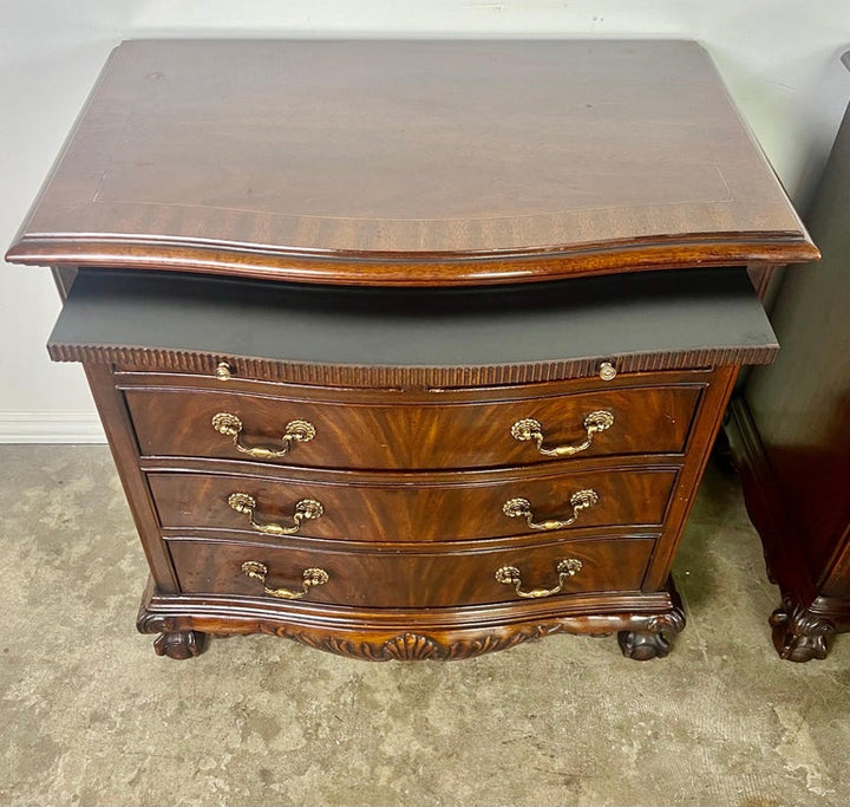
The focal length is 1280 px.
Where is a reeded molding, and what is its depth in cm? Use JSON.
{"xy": [403, 372], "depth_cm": 139.0}
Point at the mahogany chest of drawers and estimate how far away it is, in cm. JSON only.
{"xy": [410, 331], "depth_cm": 141.4}
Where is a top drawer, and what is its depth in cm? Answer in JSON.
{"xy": [413, 424], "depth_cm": 151.7}
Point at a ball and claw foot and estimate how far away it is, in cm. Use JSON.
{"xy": [801, 633], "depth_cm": 186.9}
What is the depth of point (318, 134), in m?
1.529
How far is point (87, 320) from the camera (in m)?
1.413
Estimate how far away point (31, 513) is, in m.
2.133
